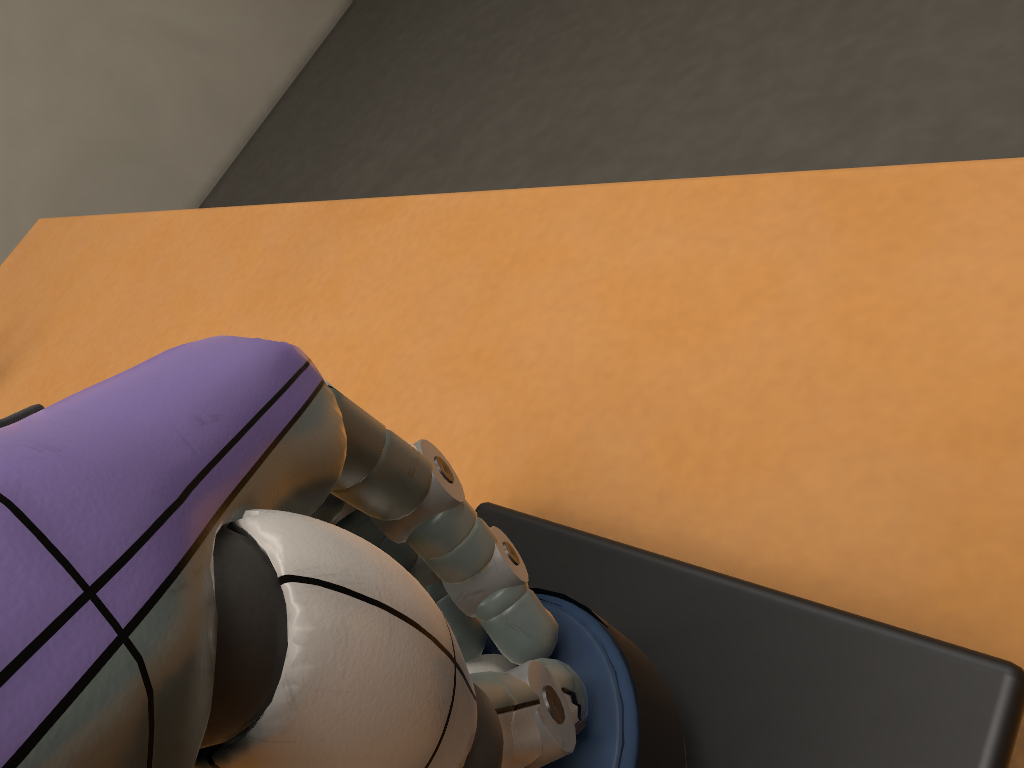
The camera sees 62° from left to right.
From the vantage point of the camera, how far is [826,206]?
0.305m

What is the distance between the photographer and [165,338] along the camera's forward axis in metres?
0.565

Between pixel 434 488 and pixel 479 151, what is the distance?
1.914m

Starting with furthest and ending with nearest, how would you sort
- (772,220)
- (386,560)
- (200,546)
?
(772,220), (386,560), (200,546)

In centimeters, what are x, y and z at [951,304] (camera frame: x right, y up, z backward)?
(13.1, 2.4, -25.5)

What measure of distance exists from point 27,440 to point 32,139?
284.8 centimetres

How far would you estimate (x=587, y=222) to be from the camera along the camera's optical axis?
379 millimetres

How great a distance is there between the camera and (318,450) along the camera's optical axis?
11.8 cm

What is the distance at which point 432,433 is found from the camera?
357 millimetres

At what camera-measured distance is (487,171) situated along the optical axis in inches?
75.80

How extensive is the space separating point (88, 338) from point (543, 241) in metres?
0.420

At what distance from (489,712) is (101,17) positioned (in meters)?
2.977

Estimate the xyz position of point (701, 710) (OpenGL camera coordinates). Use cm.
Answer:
(4.7, -8.0, -21.1)

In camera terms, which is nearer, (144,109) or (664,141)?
(664,141)

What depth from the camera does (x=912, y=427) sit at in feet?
0.789

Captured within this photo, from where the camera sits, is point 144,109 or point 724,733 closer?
point 724,733

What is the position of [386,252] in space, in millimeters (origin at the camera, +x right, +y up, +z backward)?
(-68, 71, -464)

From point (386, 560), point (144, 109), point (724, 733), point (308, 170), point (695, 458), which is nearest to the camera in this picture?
point (386, 560)

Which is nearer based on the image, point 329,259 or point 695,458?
point 695,458

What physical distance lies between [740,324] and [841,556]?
0.094m

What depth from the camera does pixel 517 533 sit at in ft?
0.908

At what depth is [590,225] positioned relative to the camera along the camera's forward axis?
37.6cm
